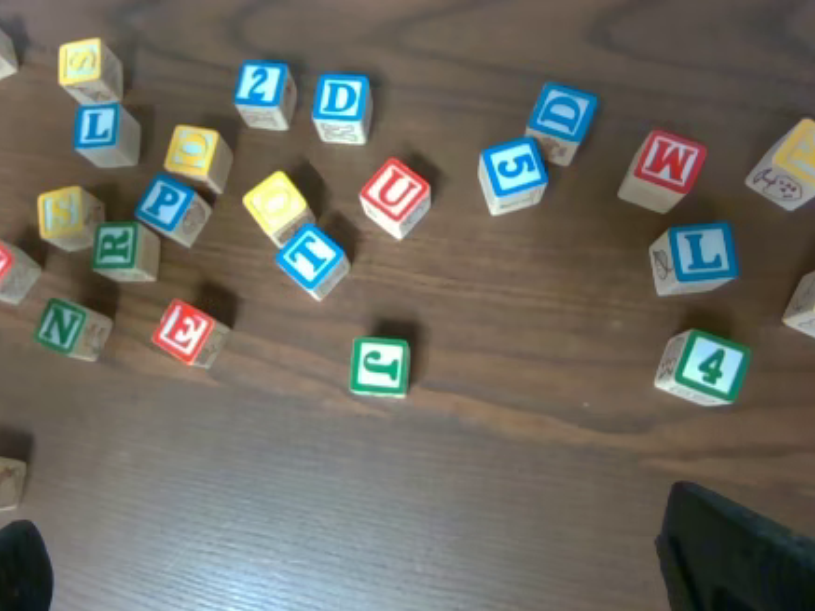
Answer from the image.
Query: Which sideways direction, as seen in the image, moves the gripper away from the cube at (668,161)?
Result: Left.
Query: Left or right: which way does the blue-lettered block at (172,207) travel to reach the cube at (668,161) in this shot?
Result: Right.
